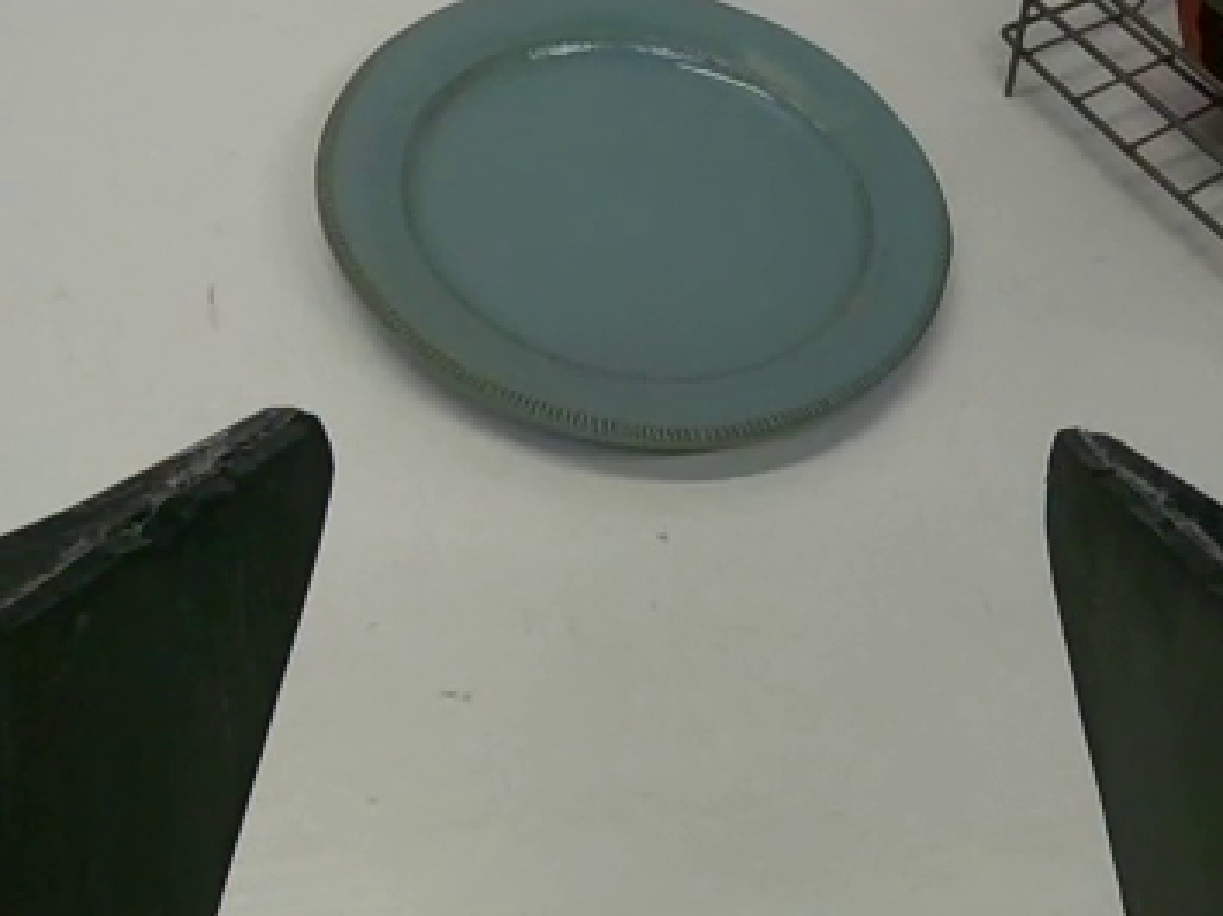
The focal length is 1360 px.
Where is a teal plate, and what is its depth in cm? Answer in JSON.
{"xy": [637, 219], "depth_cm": 47.4}
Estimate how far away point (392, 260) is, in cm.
43.0
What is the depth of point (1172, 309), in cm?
51.4
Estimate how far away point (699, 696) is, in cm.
37.4
